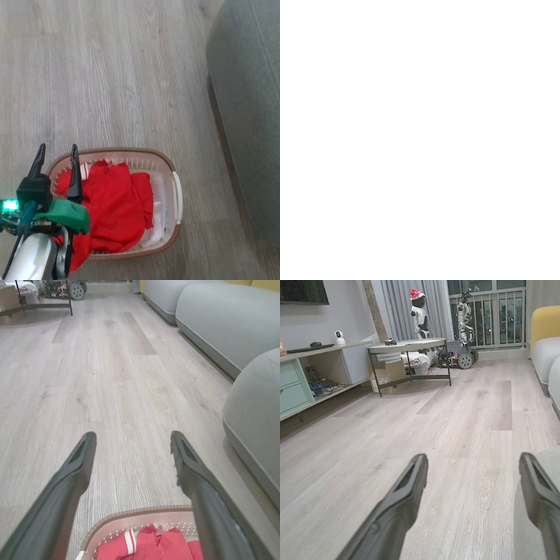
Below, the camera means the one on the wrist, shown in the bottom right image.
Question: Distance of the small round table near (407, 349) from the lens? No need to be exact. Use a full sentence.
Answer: Looking through the camera, the small round table near (407, 349) is about 7ft away.

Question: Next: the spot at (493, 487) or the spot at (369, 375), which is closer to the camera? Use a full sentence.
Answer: Comparing the spot at (493, 487) and the spot at (369, 375), the smaller distance from the camera belongs to the spot at (493, 487).

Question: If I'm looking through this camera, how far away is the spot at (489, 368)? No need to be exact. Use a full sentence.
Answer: The range from the camera to the spot at (489, 368) is 9ft.

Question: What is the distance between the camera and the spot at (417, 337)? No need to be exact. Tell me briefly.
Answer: The scene depth at the spot at (417, 337) is 11ft.

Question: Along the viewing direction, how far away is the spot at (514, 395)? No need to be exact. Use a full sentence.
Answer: The estimated depth of the spot at (514, 395) from the camera is 6ft.

